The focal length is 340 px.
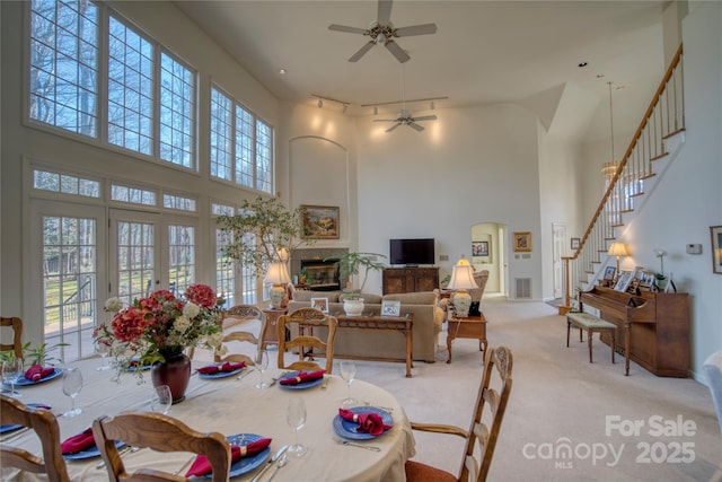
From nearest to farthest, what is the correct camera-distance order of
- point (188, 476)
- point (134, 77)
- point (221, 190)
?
point (188, 476)
point (134, 77)
point (221, 190)

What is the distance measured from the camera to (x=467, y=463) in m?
1.37

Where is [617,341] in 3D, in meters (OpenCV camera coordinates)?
(3.36, 1.31, 4.43)

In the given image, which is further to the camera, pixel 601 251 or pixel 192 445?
pixel 601 251

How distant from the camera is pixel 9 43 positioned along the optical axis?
3.17 meters

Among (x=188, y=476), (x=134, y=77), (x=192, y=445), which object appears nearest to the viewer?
(x=192, y=445)

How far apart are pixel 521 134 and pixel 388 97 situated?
3.69 metres

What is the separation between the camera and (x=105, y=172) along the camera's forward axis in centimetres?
417

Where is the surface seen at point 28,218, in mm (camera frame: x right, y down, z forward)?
(-3242, -220, 3303)

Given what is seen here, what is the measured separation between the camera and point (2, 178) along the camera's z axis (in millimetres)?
3098

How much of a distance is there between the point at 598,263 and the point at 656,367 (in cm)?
225

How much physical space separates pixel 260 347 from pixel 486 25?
6.35 metres

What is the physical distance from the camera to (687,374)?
3576 millimetres

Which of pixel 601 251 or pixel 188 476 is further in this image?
pixel 601 251

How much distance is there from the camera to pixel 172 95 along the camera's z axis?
17.9ft

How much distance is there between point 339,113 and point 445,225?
4420 mm

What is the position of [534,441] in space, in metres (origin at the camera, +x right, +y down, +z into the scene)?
(1.27, 1.48, 2.49)

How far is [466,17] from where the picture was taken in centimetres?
563

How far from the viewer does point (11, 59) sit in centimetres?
318

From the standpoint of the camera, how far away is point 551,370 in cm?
387

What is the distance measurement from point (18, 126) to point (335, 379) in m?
3.92

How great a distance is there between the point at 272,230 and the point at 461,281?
4.56m
